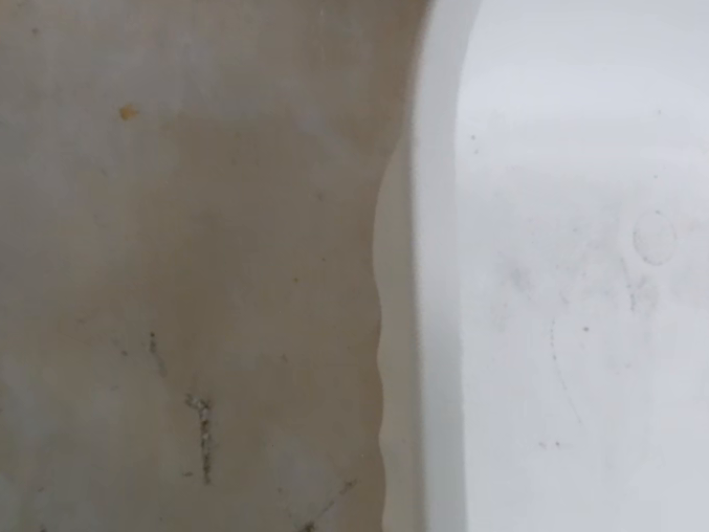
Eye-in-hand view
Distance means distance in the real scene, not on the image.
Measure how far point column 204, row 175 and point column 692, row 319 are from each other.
approx. 0.112 m
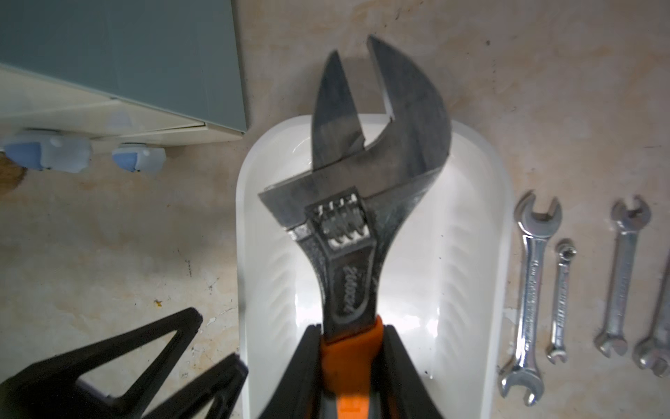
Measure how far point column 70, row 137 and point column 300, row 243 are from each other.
approx. 0.156 m
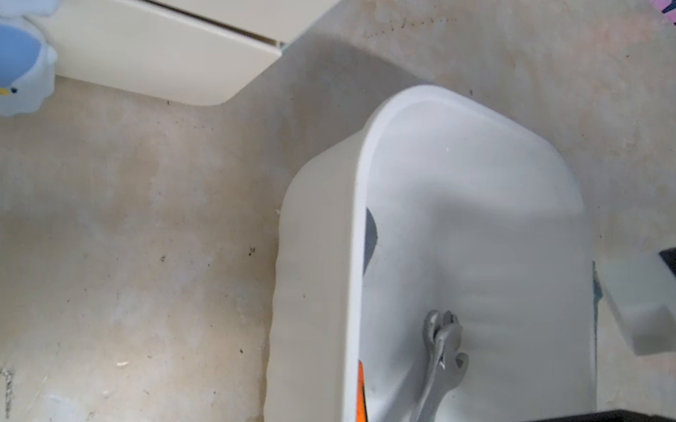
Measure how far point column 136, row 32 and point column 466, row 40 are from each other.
approx. 0.260 m
